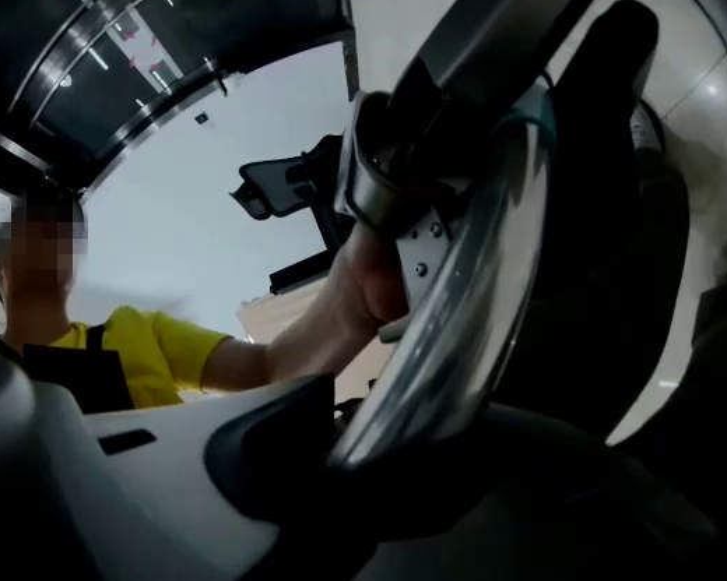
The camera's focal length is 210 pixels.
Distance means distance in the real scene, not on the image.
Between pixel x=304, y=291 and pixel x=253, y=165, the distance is 0.8 m.
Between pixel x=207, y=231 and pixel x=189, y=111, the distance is 1.1 m.
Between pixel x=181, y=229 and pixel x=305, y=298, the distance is 1.5 m.
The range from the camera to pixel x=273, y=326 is 1.5 m.
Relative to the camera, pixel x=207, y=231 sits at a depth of 1.7 m.
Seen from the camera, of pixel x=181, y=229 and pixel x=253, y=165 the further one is pixel x=181, y=229.
